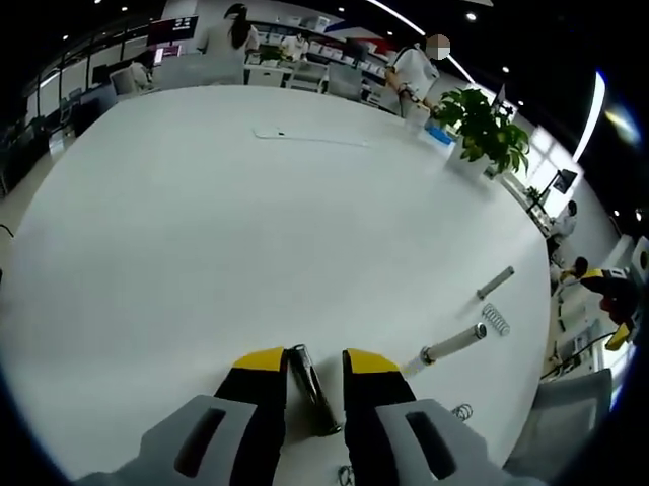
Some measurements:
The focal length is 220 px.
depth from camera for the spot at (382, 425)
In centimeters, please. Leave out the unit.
4.9
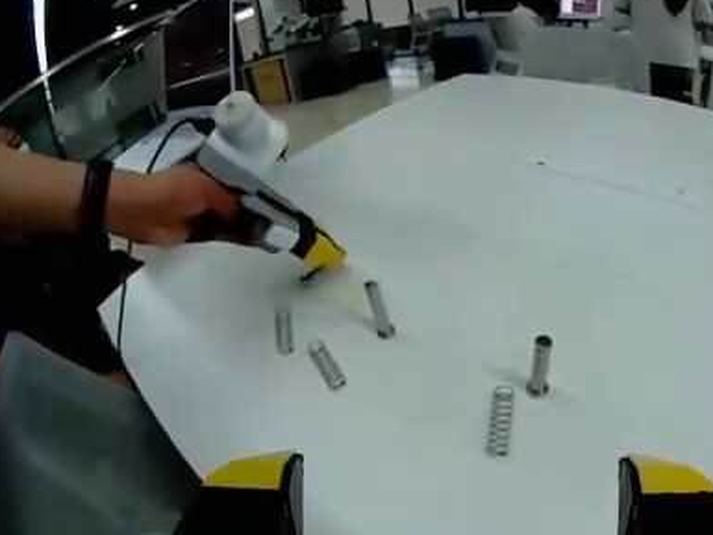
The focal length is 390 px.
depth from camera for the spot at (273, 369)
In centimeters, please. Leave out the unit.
35.6
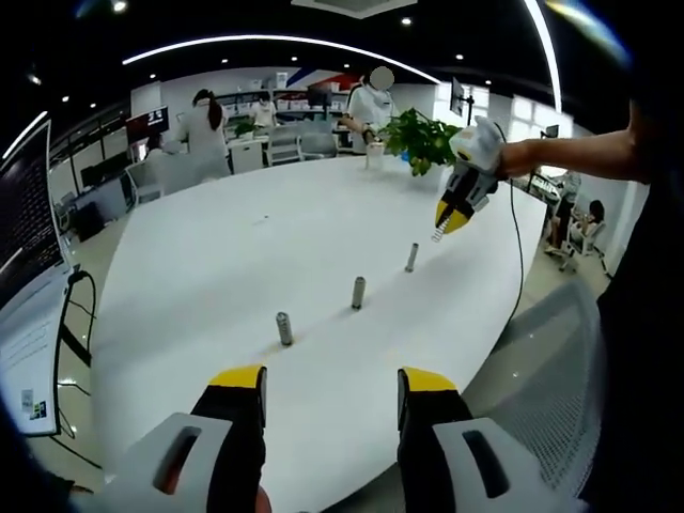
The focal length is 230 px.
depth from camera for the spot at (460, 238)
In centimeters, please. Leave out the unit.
54.1
